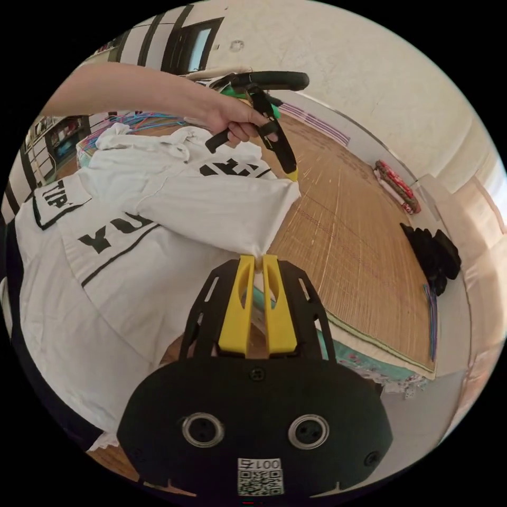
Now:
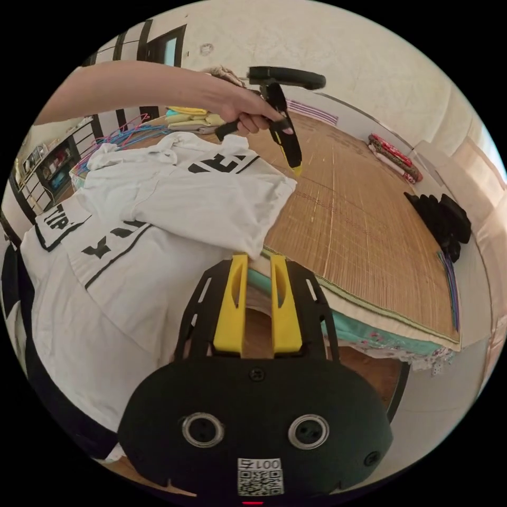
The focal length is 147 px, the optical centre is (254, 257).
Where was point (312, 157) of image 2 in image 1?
[320, 177]
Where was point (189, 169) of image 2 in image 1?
[201, 170]
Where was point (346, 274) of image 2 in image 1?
[335, 299]
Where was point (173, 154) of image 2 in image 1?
[185, 150]
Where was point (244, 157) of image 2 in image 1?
[256, 167]
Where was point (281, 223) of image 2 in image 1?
[283, 243]
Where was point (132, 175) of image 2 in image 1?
[141, 164]
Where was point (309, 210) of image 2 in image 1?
[310, 232]
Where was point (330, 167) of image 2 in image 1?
[335, 189]
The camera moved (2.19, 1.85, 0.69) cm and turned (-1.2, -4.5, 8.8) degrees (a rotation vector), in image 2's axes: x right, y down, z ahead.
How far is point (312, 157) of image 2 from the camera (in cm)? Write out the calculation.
Same point in image 1: (320, 177)
Lens distortion: too large to triangulate
Estimated depth ≈ 47.2 cm
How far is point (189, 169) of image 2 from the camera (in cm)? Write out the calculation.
Same point in image 1: (201, 170)
Lens distortion: too large to triangulate
Estimated depth ≈ 27.8 cm
